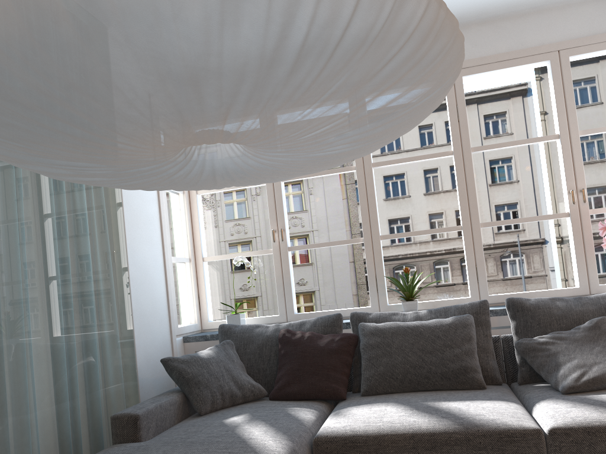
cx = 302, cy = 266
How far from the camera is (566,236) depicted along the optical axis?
48524mm

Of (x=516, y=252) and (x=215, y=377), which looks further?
(x=516, y=252)

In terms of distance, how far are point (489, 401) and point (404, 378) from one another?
48 centimetres

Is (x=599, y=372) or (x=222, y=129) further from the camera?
(x=599, y=372)

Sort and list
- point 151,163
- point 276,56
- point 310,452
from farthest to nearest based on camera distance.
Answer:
point 310,452, point 151,163, point 276,56

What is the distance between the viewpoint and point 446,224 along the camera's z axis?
56.5 meters

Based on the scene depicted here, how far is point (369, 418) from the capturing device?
2399 mm

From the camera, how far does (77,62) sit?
0.98 metres

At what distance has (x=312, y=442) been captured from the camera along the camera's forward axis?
2367 millimetres

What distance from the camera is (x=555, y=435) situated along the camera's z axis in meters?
2.06

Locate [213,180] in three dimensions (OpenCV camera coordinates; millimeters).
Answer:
(-303, -294, 1782)

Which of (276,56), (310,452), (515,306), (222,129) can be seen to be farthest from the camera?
(515,306)

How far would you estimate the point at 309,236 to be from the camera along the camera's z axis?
2429 inches

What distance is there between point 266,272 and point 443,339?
60609 mm

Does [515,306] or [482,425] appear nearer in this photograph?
[482,425]

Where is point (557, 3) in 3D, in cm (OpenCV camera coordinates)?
(171, -176, 350)

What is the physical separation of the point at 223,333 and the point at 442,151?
56.8 metres

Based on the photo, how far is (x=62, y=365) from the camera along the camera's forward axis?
8.21 ft

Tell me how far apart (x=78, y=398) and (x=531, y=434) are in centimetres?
208

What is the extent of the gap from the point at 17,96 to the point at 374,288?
294cm

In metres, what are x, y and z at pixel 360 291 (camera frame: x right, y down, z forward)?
(6.54, 2.82, 59.35)

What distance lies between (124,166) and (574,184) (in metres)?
3.05

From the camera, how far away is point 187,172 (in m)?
1.67
